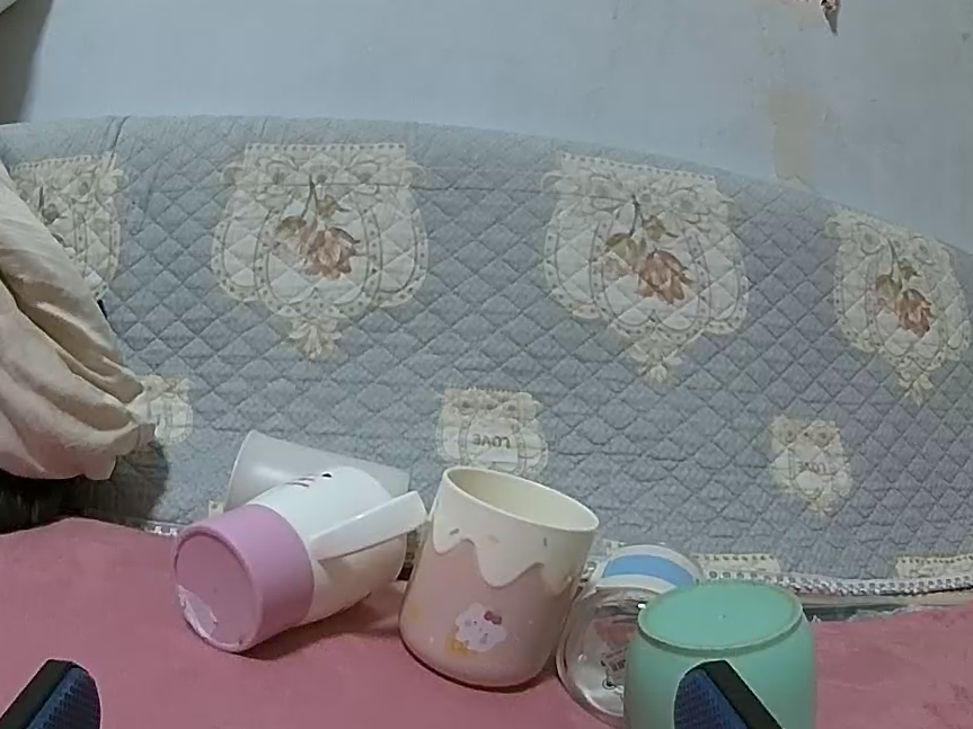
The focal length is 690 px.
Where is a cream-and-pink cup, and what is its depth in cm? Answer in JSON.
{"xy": [504, 551], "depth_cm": 30.8}
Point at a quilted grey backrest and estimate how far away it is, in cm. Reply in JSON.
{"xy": [768, 379], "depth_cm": 54.7}
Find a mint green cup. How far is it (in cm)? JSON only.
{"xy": [755, 628], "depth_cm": 23.9}
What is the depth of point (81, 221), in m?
0.600
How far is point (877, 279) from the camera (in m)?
0.543
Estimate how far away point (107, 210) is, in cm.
59.8
